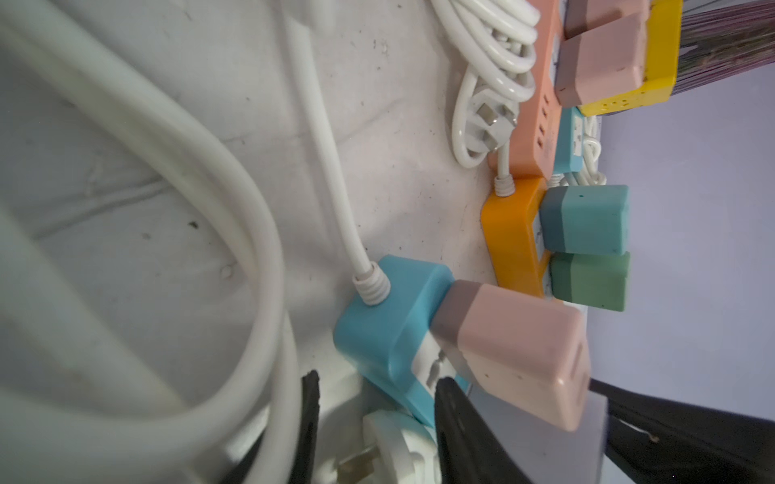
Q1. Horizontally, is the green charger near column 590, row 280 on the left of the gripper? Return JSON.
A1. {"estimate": false}

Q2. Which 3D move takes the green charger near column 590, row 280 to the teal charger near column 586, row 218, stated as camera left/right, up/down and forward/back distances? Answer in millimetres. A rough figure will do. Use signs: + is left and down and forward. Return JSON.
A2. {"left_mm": 22, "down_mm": -42, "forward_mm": -25}

